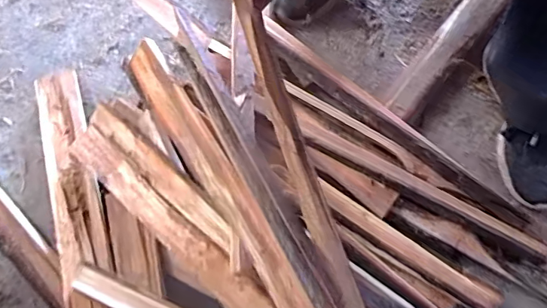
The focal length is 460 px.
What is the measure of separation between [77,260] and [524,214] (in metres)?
0.61

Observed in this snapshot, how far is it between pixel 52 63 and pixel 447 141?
0.66 metres

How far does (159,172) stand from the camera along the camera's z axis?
2.086 feet

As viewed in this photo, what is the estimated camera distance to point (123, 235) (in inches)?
24.94

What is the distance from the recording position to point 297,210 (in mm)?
470

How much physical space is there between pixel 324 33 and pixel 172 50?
261mm

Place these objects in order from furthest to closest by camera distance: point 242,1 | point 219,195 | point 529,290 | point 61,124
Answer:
point 61,124 > point 529,290 > point 219,195 > point 242,1

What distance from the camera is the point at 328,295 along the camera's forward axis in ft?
1.36

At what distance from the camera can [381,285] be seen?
0.58 m

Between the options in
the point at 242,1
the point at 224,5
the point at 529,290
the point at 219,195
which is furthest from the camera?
the point at 224,5

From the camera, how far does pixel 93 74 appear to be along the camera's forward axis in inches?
30.75

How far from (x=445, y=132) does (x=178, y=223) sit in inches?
16.77

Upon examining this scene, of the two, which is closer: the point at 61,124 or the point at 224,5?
the point at 61,124

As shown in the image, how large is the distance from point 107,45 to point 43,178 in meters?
0.24

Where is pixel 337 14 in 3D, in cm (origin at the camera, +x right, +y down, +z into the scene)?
(11.5, -24.9, 80.2)

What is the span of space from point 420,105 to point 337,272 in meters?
0.34

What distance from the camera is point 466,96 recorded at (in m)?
0.72

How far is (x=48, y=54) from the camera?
0.80 metres

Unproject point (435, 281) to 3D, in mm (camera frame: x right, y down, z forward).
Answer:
(208, 161, 579)

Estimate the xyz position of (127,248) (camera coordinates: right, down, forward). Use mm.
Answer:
(-189, 122, 625)

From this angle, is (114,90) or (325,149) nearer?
(325,149)

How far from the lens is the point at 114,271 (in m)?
0.61

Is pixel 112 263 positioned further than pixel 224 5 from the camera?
No
